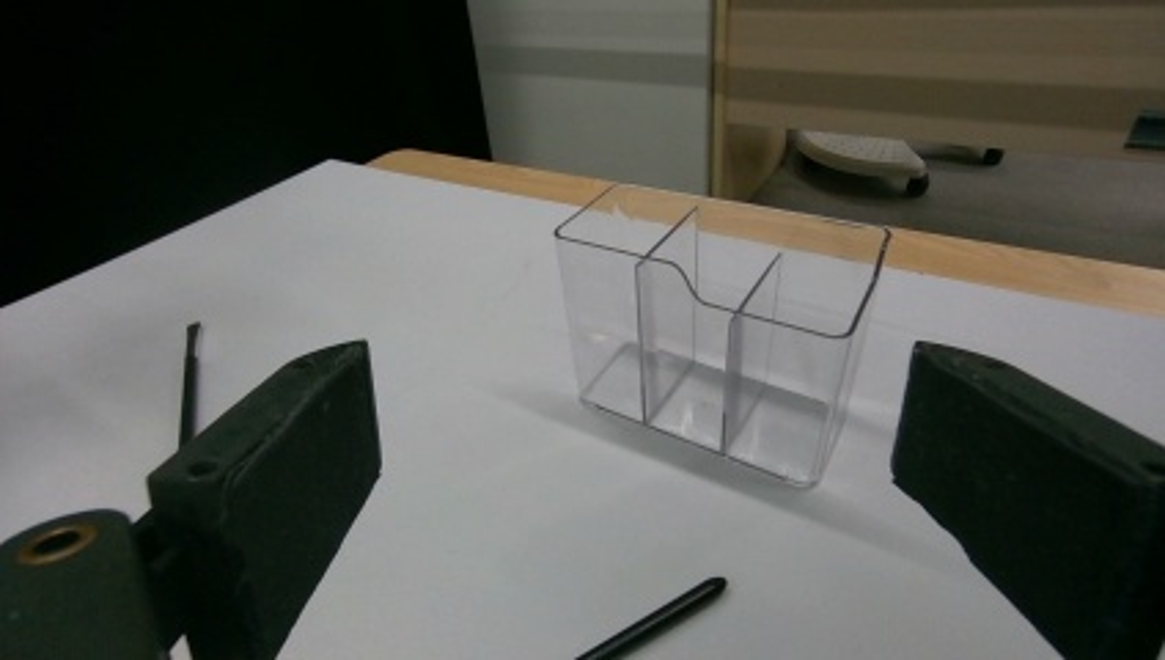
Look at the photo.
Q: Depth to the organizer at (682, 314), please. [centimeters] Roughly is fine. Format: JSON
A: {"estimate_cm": 24}
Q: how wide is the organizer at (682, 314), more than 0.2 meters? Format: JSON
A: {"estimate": false}
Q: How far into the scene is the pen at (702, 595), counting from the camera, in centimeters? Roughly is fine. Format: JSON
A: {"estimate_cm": 23}
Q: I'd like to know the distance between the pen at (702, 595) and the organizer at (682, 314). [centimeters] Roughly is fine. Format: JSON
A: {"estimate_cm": 11}
